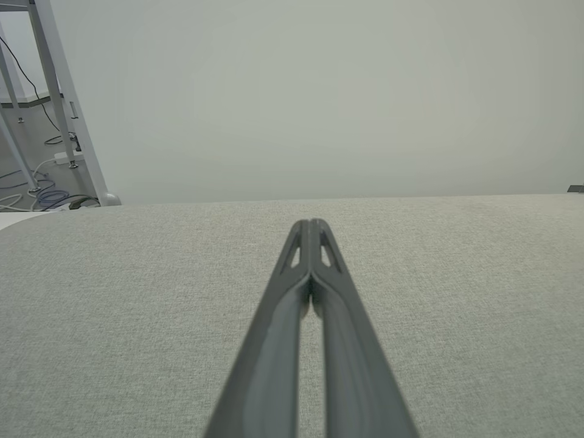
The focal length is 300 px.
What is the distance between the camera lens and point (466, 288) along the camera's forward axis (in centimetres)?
29.9

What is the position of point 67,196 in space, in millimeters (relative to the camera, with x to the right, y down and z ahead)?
(-919, -91, 1208)

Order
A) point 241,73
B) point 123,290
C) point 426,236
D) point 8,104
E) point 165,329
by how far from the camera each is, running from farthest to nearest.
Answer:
point 8,104 → point 241,73 → point 426,236 → point 123,290 → point 165,329

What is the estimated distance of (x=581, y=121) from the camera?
61.6cm

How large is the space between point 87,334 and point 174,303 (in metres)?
0.072

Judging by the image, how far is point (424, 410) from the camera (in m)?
0.207

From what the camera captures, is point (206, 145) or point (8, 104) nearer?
point (206, 145)

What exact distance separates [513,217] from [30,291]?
2.022 feet

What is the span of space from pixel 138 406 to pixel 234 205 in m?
0.291

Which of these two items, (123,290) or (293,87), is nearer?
(123,290)

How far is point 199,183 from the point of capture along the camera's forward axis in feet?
2.313

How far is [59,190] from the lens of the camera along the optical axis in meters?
1.267

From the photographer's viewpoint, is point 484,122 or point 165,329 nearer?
point 165,329

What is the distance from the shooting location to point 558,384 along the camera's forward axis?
219mm

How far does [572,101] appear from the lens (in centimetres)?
59.2

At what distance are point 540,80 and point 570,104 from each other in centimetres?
10.3

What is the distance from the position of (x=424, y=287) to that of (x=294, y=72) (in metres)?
0.461

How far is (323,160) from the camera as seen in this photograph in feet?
2.202

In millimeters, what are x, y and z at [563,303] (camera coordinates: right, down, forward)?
(271, 85, 284)

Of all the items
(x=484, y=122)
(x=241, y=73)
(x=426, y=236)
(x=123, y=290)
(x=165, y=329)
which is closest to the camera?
(x=165, y=329)

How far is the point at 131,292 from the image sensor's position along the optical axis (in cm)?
29.5

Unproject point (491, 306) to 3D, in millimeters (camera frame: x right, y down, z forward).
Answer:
(192, 84, 280)

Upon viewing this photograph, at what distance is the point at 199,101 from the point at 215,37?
12.4 cm
